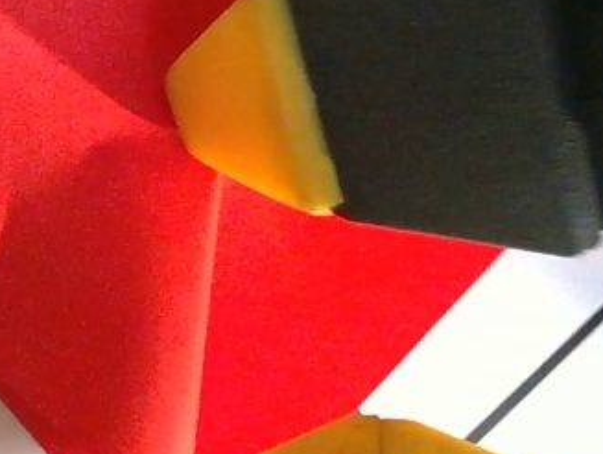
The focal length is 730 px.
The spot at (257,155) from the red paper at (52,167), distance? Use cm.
around 3.4 centimetres
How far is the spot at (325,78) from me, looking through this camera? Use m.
around 0.095 metres
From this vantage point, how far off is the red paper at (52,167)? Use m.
around 0.118 metres
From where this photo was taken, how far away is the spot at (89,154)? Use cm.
around 12.1 centimetres
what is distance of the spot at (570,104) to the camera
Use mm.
around 90 millimetres
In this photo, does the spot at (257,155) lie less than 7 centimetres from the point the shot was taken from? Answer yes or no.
no
